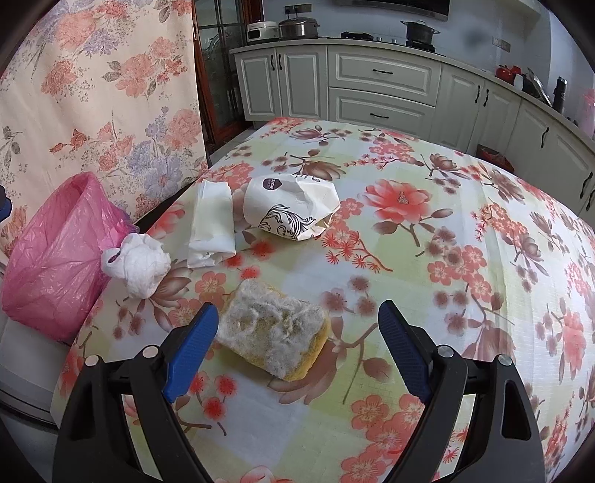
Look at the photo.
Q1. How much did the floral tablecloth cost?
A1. I can't tell its price from the photo.

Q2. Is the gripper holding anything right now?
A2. No, its jaws are open and not holding anything.

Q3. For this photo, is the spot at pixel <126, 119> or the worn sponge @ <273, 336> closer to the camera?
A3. worn sponge @ <273, 336>

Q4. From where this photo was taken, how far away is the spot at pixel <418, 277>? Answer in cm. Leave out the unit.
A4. 16.9

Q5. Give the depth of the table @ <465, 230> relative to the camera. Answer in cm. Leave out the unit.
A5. 19.5

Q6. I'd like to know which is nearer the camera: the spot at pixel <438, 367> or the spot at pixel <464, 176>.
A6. spot at pixel <438, 367>

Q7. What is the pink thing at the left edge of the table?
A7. A pink plastic bag

